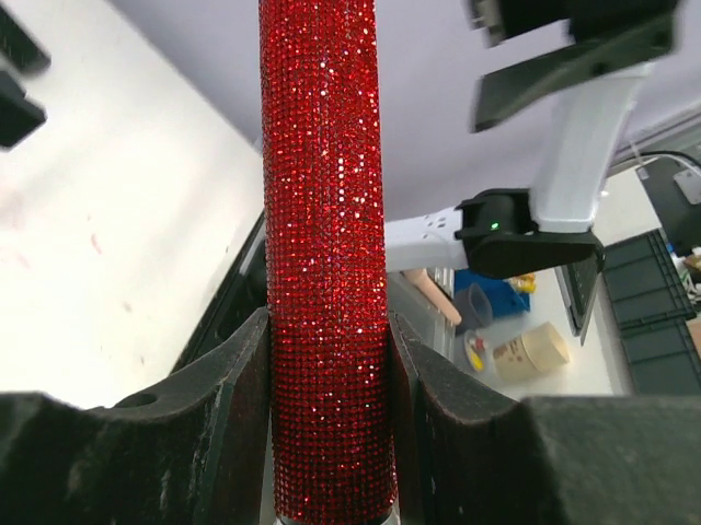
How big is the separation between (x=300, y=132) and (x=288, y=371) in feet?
0.226

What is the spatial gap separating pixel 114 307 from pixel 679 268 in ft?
9.166

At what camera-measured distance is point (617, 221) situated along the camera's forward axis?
266.4 cm

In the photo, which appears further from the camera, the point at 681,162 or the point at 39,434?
the point at 681,162

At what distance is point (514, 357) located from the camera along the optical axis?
2473mm

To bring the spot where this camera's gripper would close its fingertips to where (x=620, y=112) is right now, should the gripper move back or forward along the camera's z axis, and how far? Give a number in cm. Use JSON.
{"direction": "forward", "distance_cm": 19.7}

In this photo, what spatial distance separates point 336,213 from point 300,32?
5.6 cm

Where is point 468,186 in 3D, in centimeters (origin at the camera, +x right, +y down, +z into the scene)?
(22.3, -15.8, 83.1)

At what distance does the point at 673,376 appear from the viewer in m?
2.162

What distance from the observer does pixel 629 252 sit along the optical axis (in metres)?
2.554

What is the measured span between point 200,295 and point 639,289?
102.66 inches

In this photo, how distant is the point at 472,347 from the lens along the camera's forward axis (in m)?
2.570

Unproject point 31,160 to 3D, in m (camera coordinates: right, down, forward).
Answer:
(-0.367, -0.122, 0.482)

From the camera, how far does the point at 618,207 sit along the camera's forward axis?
268.7 centimetres

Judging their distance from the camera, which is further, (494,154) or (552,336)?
(552,336)

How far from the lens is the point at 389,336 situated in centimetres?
12.3

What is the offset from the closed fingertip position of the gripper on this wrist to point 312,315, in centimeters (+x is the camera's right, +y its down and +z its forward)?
(-0.5, -0.5, -2.9)

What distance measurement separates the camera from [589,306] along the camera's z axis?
28.60 inches

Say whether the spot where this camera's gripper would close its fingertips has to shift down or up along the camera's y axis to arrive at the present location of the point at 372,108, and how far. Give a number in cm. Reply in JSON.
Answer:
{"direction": "up", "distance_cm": 6.8}

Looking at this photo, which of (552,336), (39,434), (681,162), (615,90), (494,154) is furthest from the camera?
(552,336)

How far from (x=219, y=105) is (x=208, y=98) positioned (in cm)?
2.2

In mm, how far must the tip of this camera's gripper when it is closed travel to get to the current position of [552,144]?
331

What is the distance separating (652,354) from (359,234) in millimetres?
2699

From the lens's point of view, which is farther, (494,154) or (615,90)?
(494,154)

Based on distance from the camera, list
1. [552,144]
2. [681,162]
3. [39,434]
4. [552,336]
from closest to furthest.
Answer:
[39,434], [552,144], [681,162], [552,336]

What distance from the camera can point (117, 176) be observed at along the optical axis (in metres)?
0.556

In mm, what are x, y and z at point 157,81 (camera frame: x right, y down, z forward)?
(-305, -290, 661)
